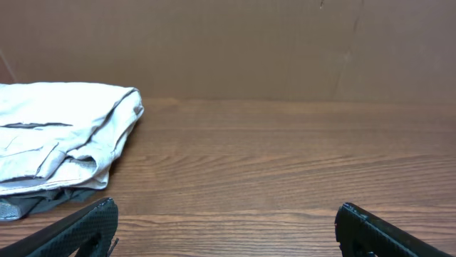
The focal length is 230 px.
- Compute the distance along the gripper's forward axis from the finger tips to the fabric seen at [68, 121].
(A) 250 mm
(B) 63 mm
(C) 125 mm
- A
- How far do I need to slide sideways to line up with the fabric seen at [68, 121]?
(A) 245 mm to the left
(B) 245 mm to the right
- A
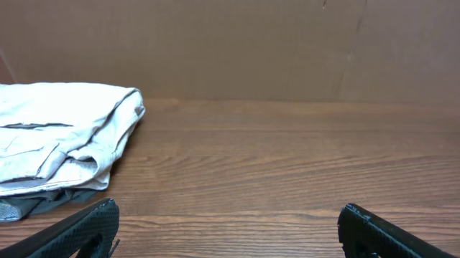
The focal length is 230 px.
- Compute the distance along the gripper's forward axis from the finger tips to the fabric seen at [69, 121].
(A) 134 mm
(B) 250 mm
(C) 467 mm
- B
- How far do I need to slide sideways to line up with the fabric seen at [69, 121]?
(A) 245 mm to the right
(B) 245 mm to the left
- B
